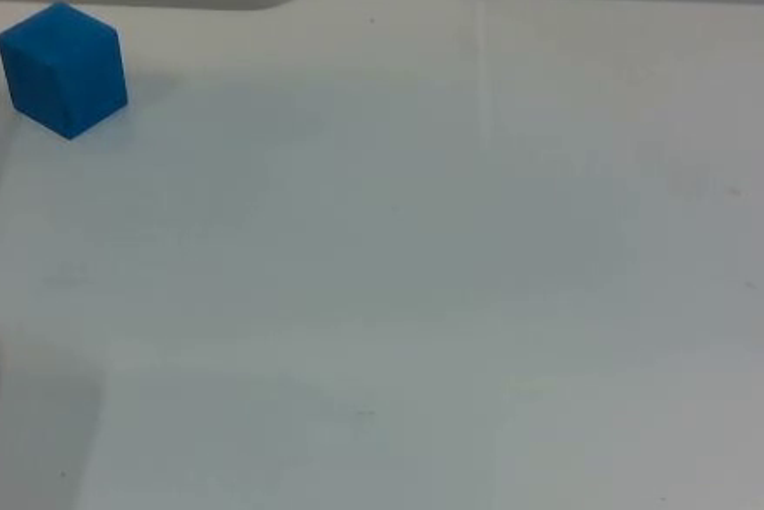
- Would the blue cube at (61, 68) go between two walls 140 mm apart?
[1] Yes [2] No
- [1]
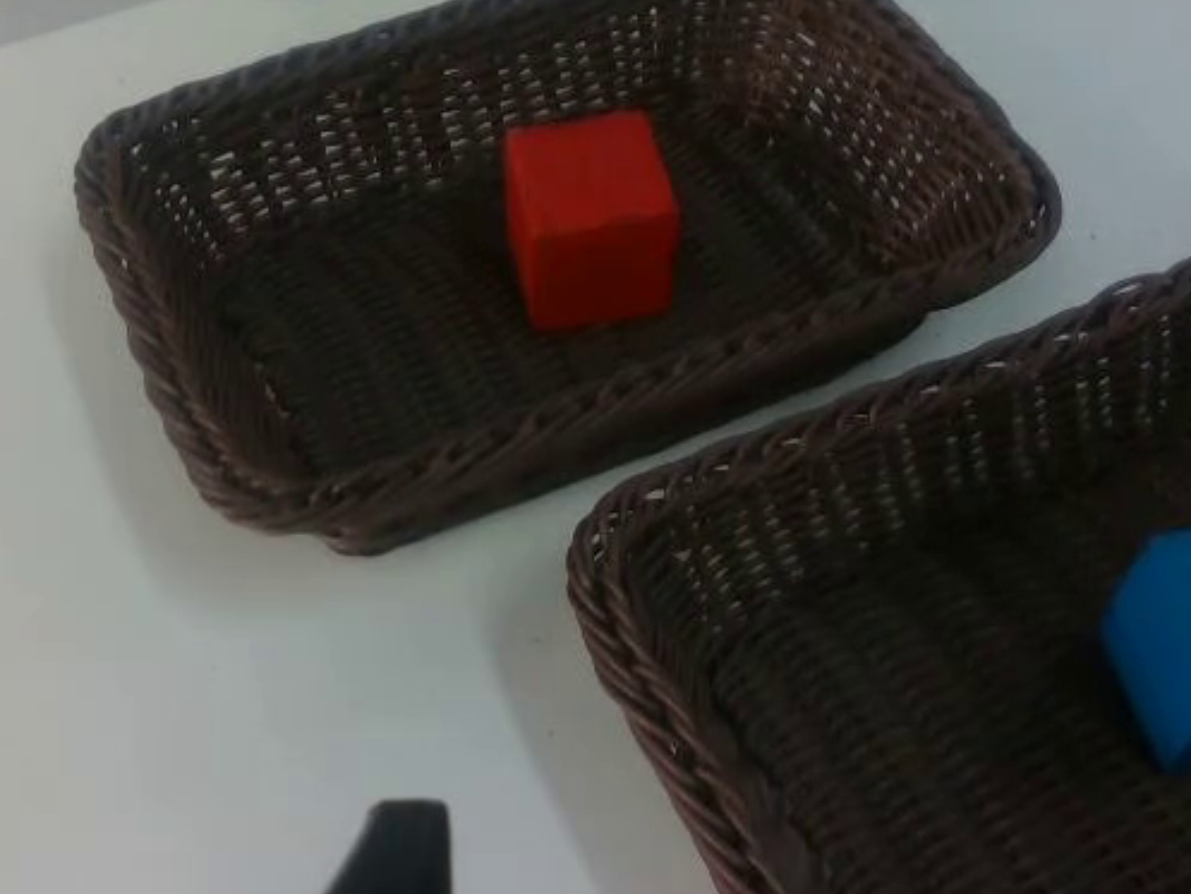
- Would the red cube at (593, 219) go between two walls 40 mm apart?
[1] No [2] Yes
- [1]
